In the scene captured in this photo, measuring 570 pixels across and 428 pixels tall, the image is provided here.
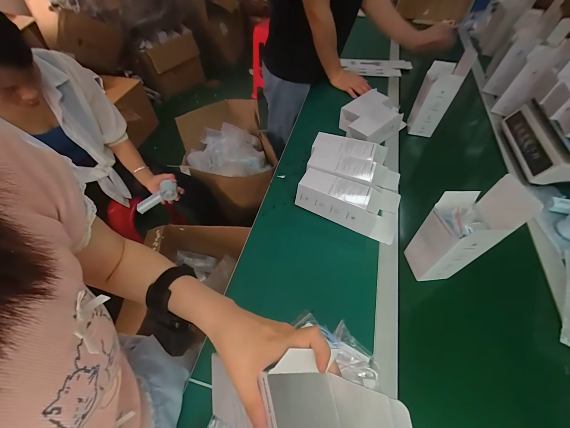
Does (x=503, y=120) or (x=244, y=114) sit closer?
(x=503, y=120)

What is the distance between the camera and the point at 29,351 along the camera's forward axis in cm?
15.3

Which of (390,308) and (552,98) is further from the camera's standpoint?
(552,98)

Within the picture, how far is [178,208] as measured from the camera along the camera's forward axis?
109.9 centimetres

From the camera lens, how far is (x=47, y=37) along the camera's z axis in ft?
5.005

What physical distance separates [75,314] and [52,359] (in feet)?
0.092

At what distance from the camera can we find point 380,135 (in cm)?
81.8

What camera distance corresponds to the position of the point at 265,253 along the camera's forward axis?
63.8 centimetres

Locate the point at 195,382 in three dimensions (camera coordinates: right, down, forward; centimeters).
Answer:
(-15.0, 28.2, 42.8)

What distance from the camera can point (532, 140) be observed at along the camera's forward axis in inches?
29.48

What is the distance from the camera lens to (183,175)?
1.075m

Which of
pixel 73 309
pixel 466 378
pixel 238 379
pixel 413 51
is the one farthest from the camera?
pixel 413 51

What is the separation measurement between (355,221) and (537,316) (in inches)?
15.35

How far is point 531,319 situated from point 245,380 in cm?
59.5

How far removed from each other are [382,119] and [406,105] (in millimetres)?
582

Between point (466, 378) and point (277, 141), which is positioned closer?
point (466, 378)

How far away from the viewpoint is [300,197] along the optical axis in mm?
618

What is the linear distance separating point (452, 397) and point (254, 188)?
0.860 metres

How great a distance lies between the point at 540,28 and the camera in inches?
35.40

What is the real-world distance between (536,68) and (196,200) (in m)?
1.308

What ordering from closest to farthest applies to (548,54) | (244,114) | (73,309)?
(73,309) → (548,54) → (244,114)

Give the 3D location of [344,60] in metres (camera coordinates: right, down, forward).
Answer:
(0.273, -0.701, 1.165)

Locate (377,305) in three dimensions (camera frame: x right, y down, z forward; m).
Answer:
(0.211, 0.210, 0.584)
